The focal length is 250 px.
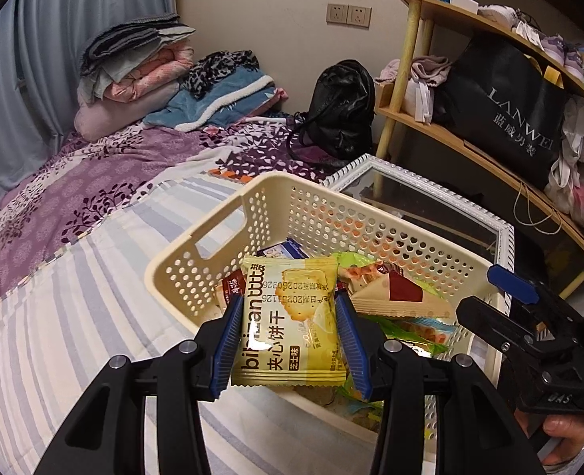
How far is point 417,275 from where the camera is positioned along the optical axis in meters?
0.242

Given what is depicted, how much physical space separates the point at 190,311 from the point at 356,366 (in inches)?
8.08

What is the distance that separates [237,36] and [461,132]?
107.3cm

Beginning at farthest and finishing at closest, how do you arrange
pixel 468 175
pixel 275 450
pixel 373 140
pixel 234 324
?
pixel 373 140 > pixel 468 175 > pixel 275 450 > pixel 234 324

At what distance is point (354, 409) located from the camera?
17.9 cm

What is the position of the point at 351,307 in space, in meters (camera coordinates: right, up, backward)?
(0.027, -0.032, -0.106)

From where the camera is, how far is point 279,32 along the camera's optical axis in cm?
77.1

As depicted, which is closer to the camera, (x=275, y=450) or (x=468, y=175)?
(x=275, y=450)

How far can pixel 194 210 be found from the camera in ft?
1.316

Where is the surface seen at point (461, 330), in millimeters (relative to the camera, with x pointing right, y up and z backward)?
(178, -97, -200)

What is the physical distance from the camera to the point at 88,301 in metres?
0.257

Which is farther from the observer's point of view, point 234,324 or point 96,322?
point 96,322

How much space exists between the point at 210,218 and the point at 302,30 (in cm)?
94.5

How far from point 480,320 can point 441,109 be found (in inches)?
22.50

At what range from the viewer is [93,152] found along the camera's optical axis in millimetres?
729

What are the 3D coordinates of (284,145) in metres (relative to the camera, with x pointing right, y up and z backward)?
(-0.023, 0.298, -0.764)

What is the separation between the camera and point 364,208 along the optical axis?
0.241m

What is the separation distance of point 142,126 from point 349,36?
0.918m

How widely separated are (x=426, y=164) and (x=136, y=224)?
0.874 meters

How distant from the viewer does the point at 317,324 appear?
111 millimetres

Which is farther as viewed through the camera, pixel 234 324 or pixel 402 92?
pixel 402 92

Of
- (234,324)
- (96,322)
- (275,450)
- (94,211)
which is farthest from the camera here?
(94,211)

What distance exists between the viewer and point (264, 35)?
809mm
